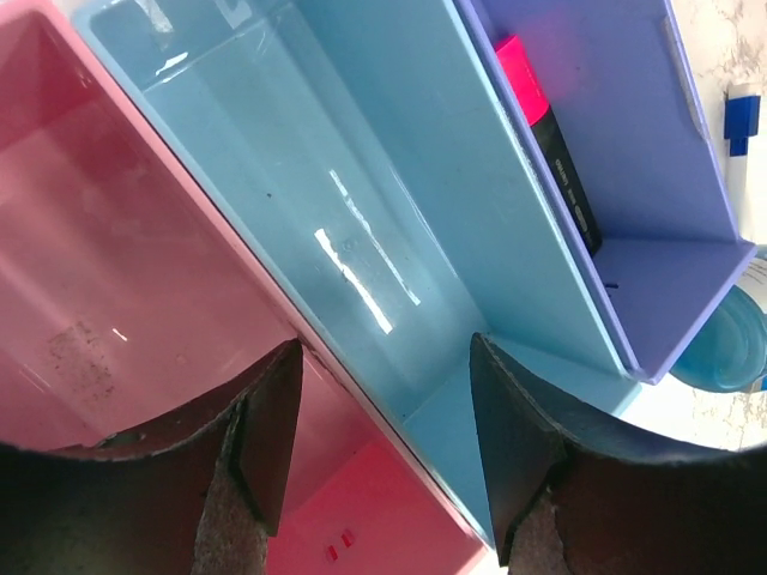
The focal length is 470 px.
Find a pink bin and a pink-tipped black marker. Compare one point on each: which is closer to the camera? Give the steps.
Pink bin: pixel (137, 302), depth ≈ 15.4 cm
Pink-tipped black marker: pixel (539, 114), depth ≈ 21.1 cm
Compare the depths: 15.4 < 21.1
Closer: pink bin
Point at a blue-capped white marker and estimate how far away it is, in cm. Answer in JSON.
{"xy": [744, 96], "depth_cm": 28.5}
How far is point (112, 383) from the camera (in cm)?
15.4
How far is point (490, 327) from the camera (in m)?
0.218
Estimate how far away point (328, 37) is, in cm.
16.4
